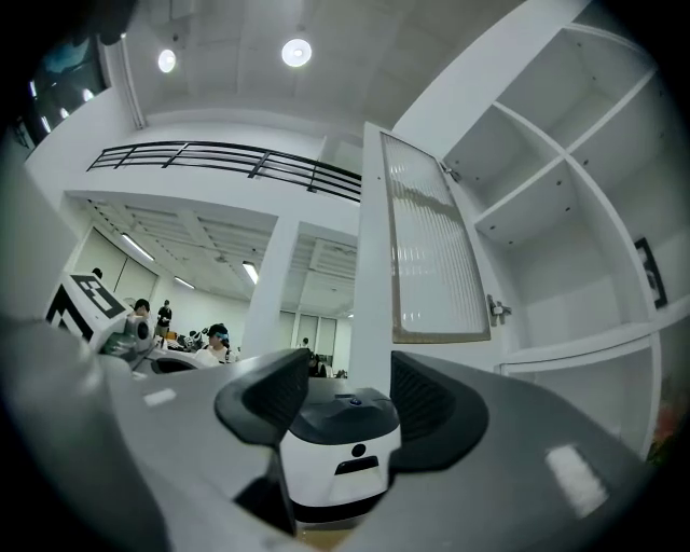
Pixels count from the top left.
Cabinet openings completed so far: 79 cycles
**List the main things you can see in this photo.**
An open cabinet with shelves, a black railing, ceiling lights, several people and a black-and-white device between two dark gripper fingers.

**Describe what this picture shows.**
A fisheye view from a gripper shows an open white cabinet on the right and a bright, high-ceilinged room with people in the background.

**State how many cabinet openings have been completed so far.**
79 cycles

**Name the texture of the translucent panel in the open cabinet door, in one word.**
Ribbed

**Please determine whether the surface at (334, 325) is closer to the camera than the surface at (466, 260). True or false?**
False.

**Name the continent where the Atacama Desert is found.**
South America

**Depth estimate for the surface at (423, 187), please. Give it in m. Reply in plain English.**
Estimated at 0.32 metres.

